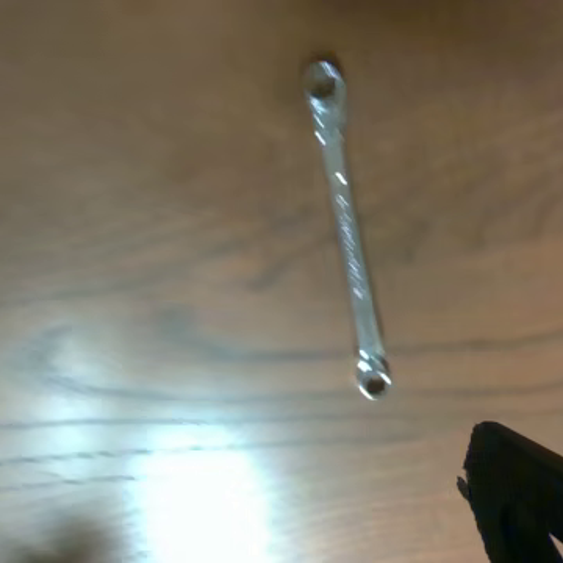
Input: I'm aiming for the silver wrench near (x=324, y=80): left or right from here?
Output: right
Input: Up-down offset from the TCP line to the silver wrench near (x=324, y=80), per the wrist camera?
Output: 5.7 cm up
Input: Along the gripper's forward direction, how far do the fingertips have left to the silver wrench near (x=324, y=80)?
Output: 18.6 cm
